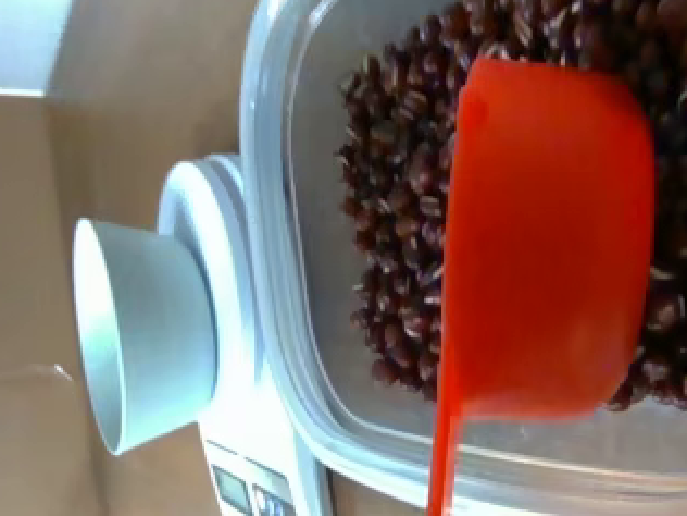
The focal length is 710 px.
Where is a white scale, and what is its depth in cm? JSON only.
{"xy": [268, 475], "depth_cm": 36.5}
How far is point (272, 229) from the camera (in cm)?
18.6
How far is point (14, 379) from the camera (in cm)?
103.6
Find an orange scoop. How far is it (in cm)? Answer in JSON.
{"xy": [548, 216], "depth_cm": 10.1}
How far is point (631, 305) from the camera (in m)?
0.106
